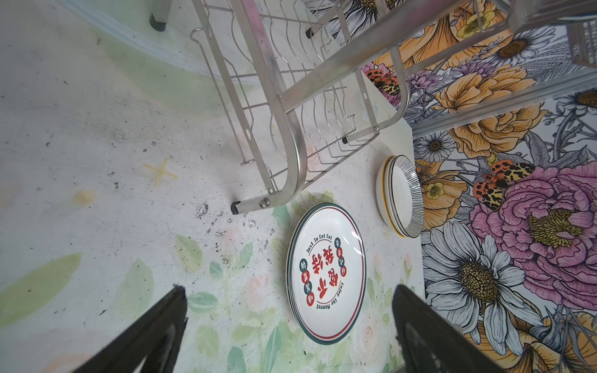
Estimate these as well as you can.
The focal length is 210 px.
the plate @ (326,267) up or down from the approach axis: down
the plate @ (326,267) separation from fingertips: 11.1 in
